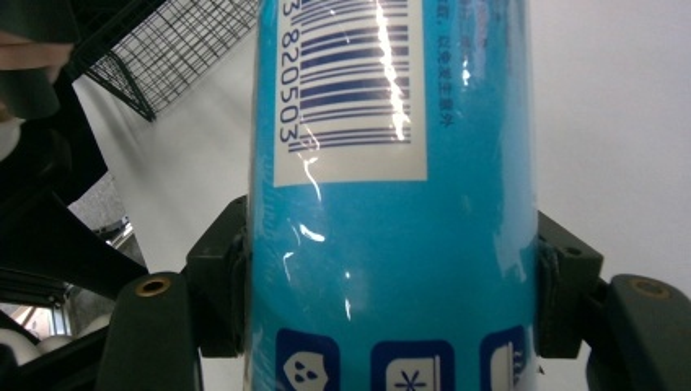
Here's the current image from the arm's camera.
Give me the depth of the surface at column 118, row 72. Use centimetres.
It's 37.6 centimetres away.
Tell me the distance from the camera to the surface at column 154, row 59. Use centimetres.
The camera is 36.4 centimetres from the surface at column 154, row 59.
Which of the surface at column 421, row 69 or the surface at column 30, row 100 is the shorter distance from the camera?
Closer: the surface at column 421, row 69
